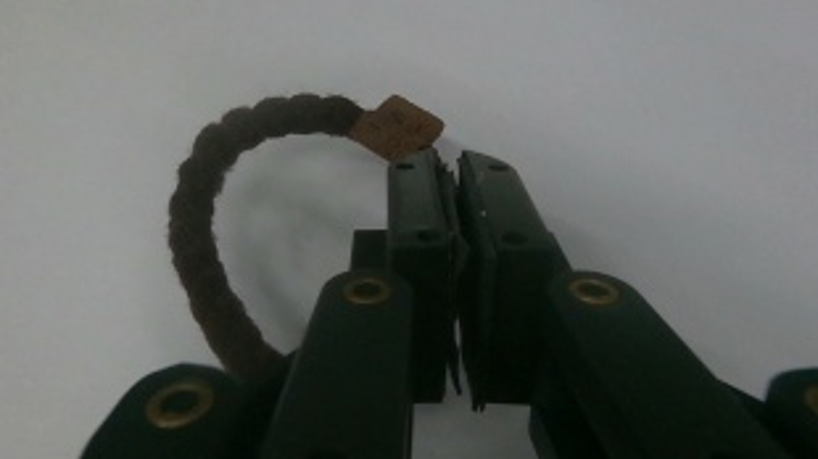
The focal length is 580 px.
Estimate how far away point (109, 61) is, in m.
0.165
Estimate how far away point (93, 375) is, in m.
0.125
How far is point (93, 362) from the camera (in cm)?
12.6
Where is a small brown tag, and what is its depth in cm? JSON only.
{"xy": [397, 130], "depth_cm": 12.7}
